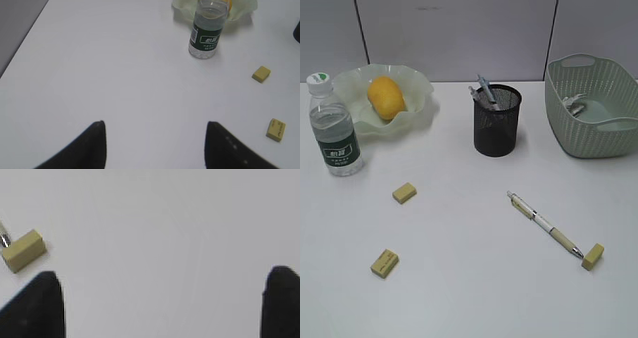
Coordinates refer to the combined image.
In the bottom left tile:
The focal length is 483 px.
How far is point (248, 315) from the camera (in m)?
0.358
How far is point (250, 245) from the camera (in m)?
0.395
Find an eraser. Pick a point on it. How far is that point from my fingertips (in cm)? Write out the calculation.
Where the fingertips would meet: at (166, 308), depth ~ 12.1 cm
Eraser: at (23, 250), depth ~ 37.0 cm
Ahead = object depth - fingertip depth = 37.0 - 12.1 = 24.9 cm
Right of the fingertips ~ -11.1 cm
Down from the fingertips ~ 0.8 cm
Distance = sqrt(ahead**2 + right**2 + down**2) = sqrt(24.9**2 + (-11.1)**2 + 0.8**2) = 27.3 cm
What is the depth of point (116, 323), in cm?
35.4
